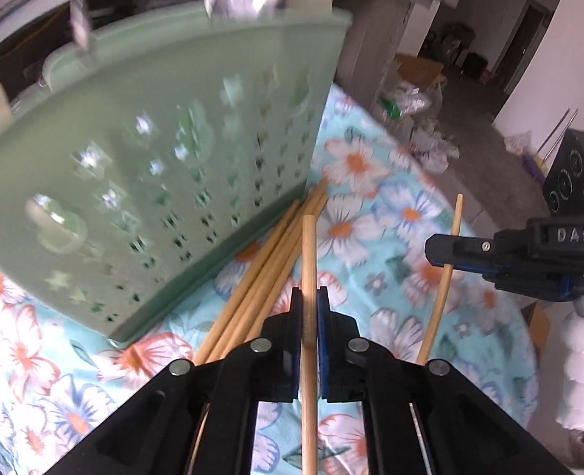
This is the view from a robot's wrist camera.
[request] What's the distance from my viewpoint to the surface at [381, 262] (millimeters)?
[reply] ~182 millimeters
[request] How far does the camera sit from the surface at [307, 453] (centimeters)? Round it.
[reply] ~9 centimeters
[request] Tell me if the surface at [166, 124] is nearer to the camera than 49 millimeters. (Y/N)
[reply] N
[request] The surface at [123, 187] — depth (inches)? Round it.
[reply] ~3 inches
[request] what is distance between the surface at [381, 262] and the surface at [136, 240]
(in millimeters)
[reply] ~158 millimeters
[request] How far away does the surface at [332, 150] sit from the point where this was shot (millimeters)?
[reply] ~225 millimeters
